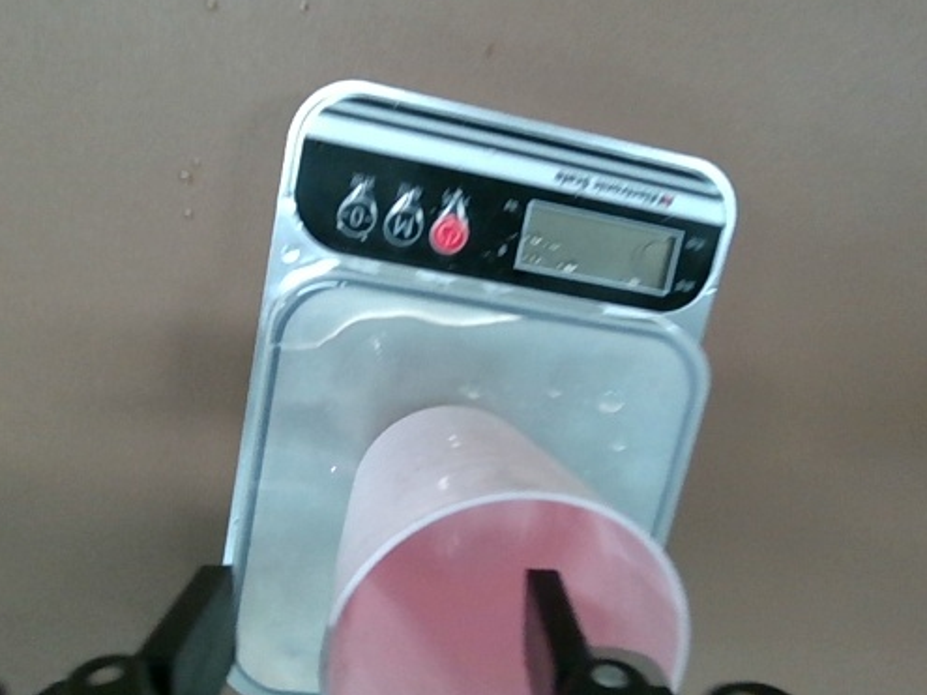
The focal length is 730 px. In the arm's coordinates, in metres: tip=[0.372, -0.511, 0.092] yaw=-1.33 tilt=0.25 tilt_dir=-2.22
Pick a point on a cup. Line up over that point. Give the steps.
Cup: pixel (446, 489)
Spot straight below the gripper: (359, 479)
Gap right in the picture ≈ 0.015 m
Gap up in the picture ≈ 0.030 m
Picture right, in the arm's axes = (cos(yaw), sin(yaw)) = (cos(-1.33), sin(-1.33)) = (0.238, -0.971)
Picture up, in the arm's axes = (-sin(yaw), cos(yaw)) = (0.971, 0.238)
Move = gap right × picture right + gap up × picture up = 0.015 × (0.238, -0.971) + 0.030 × (0.971, 0.238) = (0.033, -0.007) m
Target = tip + move = (0.372, -0.511) + (0.033, -0.007) = (0.405, -0.518) m
Distance to move = √(0.033² + (-0.007)²) = 0.034 m
Lined up before the move (within 0.02 m)? 0.034 ≥ 0.02, so no
